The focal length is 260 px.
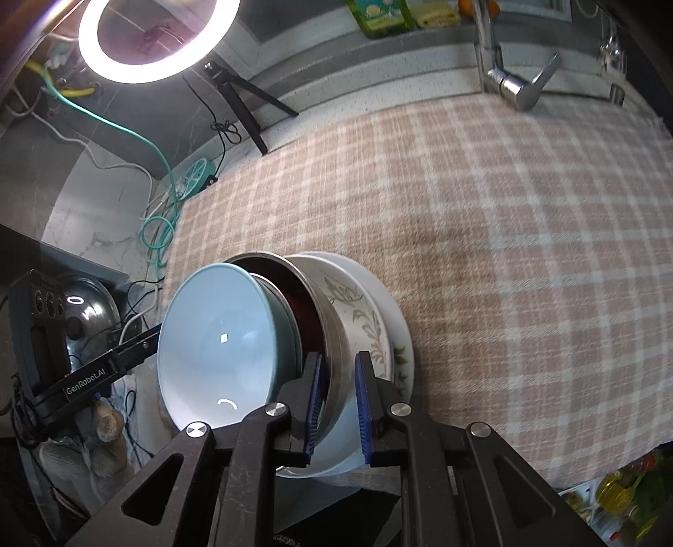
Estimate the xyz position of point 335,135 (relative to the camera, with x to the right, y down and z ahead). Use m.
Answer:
(-0.004, -0.211, 0.306)

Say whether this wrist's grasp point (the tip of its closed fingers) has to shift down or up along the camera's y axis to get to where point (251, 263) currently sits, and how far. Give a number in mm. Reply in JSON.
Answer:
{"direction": "up", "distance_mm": 54}

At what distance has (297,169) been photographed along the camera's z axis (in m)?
0.32

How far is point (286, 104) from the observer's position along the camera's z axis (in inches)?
15.69

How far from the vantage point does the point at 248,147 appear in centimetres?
46.2

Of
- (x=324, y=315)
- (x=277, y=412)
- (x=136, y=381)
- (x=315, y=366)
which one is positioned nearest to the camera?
(x=277, y=412)

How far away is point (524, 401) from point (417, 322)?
113 millimetres

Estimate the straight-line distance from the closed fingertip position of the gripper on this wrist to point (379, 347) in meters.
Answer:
0.05

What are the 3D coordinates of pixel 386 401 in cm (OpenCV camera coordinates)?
(1.7, 3.8, 8.4)

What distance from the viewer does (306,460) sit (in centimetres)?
6.5

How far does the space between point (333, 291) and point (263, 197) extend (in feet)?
0.67

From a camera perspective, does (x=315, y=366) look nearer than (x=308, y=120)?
Yes

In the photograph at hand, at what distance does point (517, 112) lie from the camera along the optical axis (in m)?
0.20

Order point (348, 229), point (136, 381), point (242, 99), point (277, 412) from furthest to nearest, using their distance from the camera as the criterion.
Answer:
point (136, 381) > point (242, 99) > point (348, 229) > point (277, 412)

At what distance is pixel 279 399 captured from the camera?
0.09 m

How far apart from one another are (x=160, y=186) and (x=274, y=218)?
553 millimetres

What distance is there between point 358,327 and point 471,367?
96 millimetres

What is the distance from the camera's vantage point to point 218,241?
1.148 ft

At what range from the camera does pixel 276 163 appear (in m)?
0.34

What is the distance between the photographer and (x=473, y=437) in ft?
0.20

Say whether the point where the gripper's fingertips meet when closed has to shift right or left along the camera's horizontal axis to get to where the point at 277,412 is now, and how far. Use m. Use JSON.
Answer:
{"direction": "left", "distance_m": 0.020}

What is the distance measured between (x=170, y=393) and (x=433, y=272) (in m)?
0.22

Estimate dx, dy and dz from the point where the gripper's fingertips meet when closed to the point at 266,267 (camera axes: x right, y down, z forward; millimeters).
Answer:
(-44, -51, 23)

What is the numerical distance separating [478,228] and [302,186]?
0.688 ft

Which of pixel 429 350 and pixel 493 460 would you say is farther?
pixel 429 350

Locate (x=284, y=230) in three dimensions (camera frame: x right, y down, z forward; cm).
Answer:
(-6.2, -7.2, 29.5)

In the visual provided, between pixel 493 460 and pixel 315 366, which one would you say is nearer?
pixel 493 460
